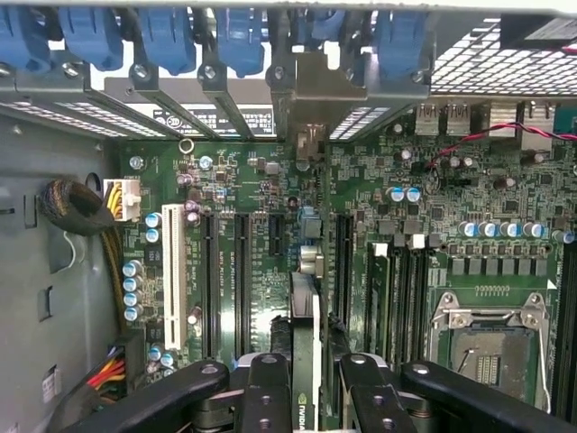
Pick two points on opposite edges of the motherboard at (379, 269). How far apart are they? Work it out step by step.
True size ≈ 27.2 cm
Edge pixels: (124, 287), (563, 257)
Size in pixels = √((563 - 124)² + (287 - 257)²) = 440 px
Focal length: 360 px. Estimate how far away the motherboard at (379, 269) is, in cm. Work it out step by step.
Distance from the camera = focal length × true size / size in pixels = 360 × 27.2 / 440 = 22.3 cm
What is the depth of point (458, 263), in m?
0.22
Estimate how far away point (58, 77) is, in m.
0.10
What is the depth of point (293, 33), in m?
0.10
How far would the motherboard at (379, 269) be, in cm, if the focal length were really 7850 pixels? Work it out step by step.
Distance from the camera = focal length × true size / size in pixels = 7850 × 27.2 / 440 = 485.3 cm
